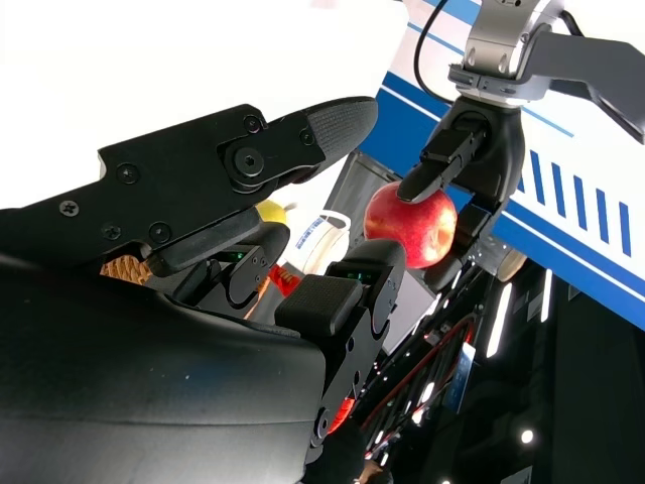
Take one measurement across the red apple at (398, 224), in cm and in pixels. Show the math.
True size ≈ 7.5 cm
Endpoints: (365, 218), (453, 234)
Size in pixels = √((453 - 365)² + (234 - 218)²) = 89 px
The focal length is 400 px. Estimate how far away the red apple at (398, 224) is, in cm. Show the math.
Distance from the camera = focal length × true size / size in pixels = 400 × 7.5 / 89 = 33.7 cm
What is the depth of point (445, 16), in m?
1.064
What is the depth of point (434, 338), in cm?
551.4
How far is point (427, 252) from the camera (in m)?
0.325
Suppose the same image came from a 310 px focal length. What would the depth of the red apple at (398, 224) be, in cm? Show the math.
Distance from the camera = focal length × true size / size in pixels = 310 × 7.5 / 89 = 26.1 cm
